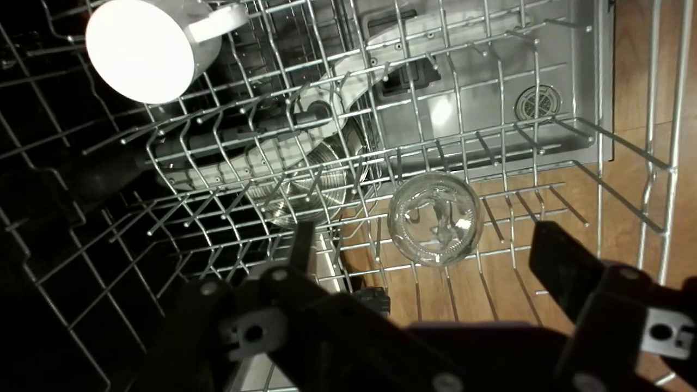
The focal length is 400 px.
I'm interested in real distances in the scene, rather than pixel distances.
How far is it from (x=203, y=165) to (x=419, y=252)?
0.317 metres

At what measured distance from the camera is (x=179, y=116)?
17.62 inches

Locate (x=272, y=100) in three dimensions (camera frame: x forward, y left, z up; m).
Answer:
(0.436, 0.085, 0.105)

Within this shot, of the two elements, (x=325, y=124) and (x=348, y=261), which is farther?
(x=348, y=261)

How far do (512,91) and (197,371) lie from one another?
81.3 cm

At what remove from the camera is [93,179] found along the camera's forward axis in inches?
16.19

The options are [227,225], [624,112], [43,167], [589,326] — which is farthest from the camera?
[624,112]

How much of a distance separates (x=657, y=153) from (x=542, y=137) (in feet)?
1.312

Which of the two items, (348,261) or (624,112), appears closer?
(624,112)

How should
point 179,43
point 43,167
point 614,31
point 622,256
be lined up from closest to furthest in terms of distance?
1. point 179,43
2. point 43,167
3. point 614,31
4. point 622,256

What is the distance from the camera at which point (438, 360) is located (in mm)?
74

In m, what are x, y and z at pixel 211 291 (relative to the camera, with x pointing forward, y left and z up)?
(0.105, 0.037, -0.025)

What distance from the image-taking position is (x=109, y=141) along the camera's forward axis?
0.414 m

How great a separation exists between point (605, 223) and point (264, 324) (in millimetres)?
1190

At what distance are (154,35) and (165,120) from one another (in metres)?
0.153

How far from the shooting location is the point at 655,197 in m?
1.016

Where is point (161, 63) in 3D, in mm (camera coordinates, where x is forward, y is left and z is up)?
(320, 151, 107)

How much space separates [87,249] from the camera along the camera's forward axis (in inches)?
16.99

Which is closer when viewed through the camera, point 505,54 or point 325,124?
point 325,124

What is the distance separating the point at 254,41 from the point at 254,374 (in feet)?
1.887

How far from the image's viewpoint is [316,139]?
18.55 inches

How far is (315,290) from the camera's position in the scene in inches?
4.22

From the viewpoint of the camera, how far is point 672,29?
85.4cm
